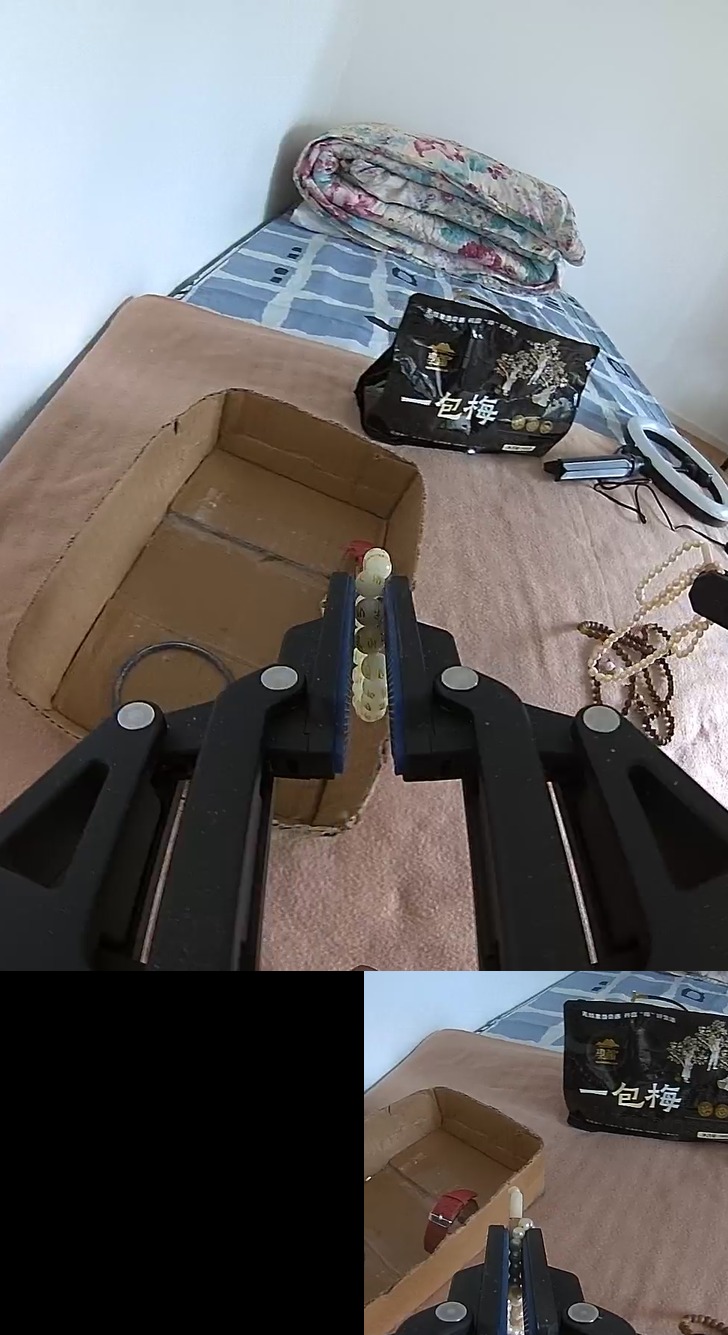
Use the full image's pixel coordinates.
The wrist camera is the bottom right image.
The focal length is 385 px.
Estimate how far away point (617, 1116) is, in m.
0.416
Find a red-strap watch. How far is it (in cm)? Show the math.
Position in the image: (449, 1208)
Edge pixels: (424, 1234), (471, 1190)
Size in the image = √((471 − 424)² + (1234 − 1190)²) = 64 px
Real size ≈ 5.3 cm
Distance from the camera = focal length × real size / size in the image = 385 × 5.3 / 64 = 31.9 cm
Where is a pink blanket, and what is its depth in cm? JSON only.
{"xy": [691, 1233], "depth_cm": 31.3}
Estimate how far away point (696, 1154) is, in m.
0.392
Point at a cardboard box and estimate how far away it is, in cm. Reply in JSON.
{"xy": [404, 1283], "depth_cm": 24.7}
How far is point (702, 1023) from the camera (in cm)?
33.3
